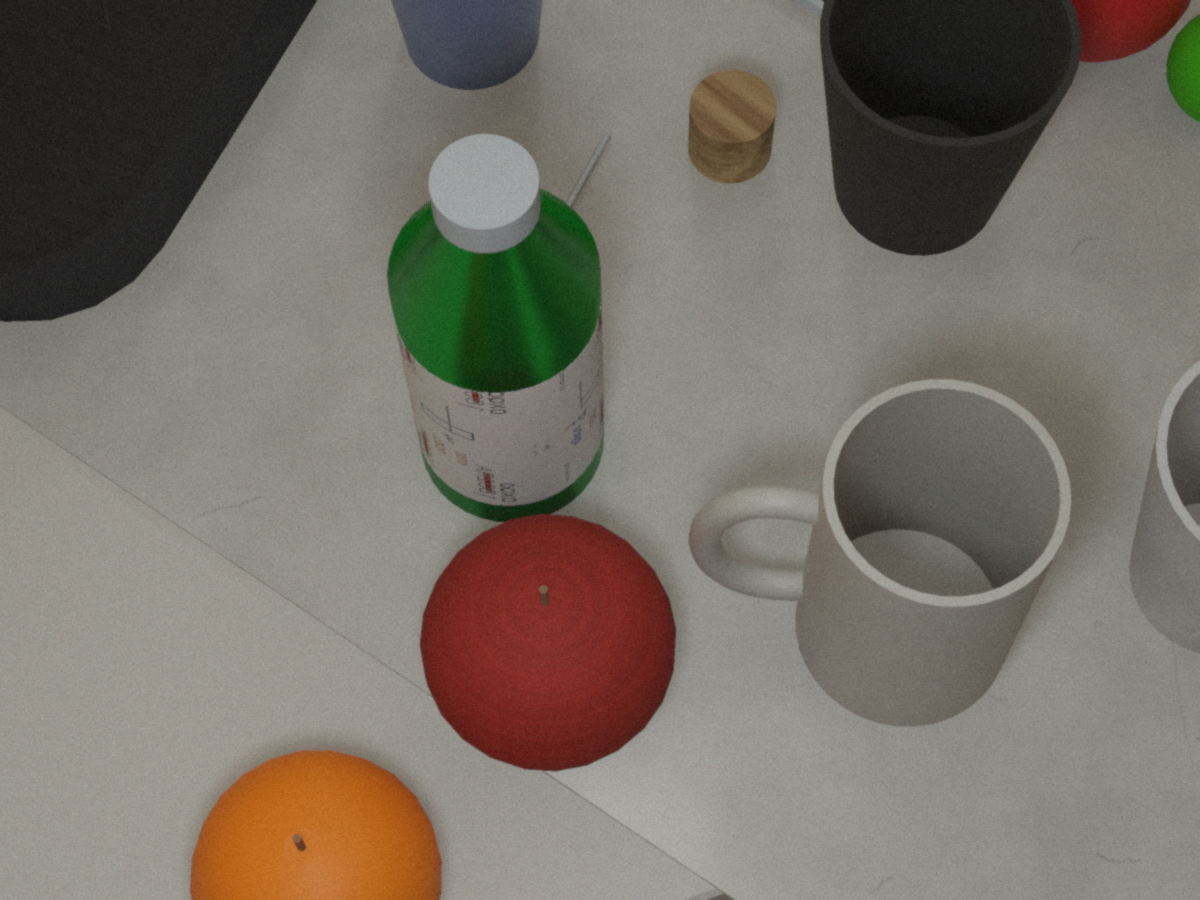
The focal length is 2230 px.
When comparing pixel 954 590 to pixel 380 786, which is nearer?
pixel 380 786

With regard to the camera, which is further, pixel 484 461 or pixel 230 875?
pixel 484 461

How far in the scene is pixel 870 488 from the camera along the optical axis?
0.700 meters

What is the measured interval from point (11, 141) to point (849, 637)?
360 mm

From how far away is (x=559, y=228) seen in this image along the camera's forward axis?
0.634 metres

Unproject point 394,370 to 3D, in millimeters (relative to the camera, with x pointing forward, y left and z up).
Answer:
(770, 71, 27)

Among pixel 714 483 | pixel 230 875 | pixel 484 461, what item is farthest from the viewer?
pixel 714 483

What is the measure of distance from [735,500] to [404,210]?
209 mm

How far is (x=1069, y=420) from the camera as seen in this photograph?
75.9 centimetres

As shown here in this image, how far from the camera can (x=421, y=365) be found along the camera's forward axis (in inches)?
25.92

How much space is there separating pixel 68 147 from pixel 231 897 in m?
0.303

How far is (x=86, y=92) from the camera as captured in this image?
32.04 inches

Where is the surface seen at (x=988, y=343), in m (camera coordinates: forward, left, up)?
(0.772, -0.134, 0.037)

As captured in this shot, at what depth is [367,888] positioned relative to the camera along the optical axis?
635mm

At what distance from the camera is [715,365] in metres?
0.769

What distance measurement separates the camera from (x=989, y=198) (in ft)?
2.460

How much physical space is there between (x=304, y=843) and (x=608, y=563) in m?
0.121
